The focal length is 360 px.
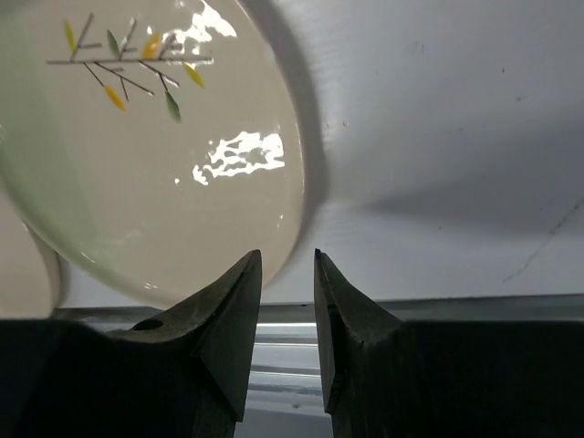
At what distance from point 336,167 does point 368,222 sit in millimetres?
32

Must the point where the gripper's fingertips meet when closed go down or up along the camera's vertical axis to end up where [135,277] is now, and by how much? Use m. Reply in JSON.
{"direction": "down", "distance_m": 0.023}

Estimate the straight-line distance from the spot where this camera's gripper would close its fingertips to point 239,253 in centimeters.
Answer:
5.9

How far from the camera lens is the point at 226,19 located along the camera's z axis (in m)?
0.143

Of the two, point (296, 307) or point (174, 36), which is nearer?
point (174, 36)

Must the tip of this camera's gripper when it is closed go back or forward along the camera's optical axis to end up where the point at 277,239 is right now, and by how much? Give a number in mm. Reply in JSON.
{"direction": "forward", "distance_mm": 38}

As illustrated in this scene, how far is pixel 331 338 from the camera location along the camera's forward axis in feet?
0.211

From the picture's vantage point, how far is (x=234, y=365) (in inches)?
3.60

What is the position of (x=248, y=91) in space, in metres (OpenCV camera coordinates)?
(-0.022, -0.054, 0.154)

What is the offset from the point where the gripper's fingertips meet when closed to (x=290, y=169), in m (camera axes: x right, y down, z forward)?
(0.001, -0.040, 0.016)

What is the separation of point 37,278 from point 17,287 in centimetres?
3.8

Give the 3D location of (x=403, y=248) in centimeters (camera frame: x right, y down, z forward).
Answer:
(5.1, 1.5, 17.5)

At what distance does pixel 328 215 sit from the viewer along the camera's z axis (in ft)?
0.584

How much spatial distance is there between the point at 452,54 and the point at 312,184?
0.076 m

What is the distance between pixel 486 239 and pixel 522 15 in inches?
3.46

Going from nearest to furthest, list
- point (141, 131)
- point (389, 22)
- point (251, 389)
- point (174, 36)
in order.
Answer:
point (389, 22) < point (174, 36) < point (141, 131) < point (251, 389)

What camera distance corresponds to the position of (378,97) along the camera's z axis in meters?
0.146

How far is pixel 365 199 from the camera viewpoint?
169 mm

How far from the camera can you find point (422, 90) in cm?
14.0

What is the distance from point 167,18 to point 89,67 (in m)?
0.054

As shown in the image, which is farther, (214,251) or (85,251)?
(85,251)

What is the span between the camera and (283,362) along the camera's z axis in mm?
244

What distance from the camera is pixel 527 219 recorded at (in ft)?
0.492

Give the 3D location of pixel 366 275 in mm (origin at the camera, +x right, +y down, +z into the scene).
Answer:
(35, 31, 190)

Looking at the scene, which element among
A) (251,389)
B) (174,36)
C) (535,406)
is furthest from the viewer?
(251,389)

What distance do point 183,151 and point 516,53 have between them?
0.147 metres

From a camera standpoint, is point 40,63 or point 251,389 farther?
point 251,389
